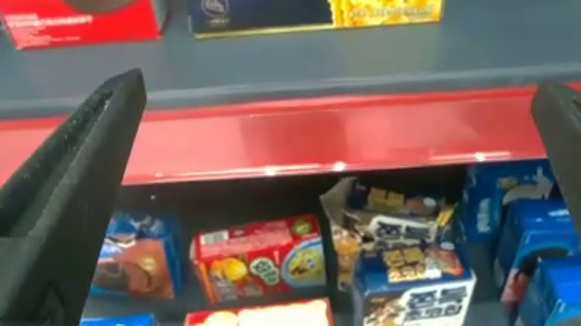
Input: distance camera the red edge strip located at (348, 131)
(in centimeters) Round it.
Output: approx. 27 centimeters
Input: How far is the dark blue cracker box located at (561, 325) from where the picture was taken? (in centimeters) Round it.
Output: approx. 49 centimeters
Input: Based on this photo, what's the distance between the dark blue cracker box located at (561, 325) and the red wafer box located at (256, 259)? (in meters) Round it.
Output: approx. 0.33 meters
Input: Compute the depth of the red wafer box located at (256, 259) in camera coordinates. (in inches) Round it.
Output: approx. 23 inches
